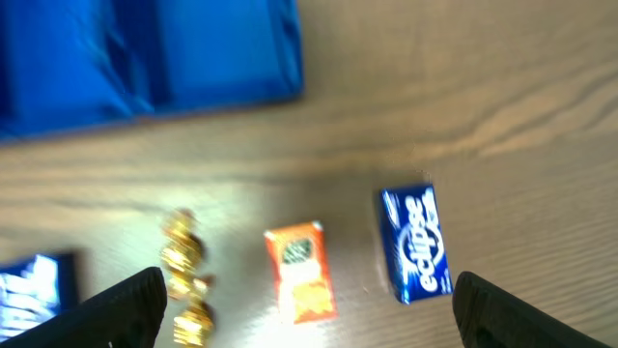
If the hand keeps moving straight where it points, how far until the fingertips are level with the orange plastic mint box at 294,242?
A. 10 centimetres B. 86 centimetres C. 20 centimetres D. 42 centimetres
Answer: A
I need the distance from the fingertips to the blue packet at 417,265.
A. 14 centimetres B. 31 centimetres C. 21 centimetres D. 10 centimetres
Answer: A
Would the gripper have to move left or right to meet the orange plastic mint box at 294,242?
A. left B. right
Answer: A
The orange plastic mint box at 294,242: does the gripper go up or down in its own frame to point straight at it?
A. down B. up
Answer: A
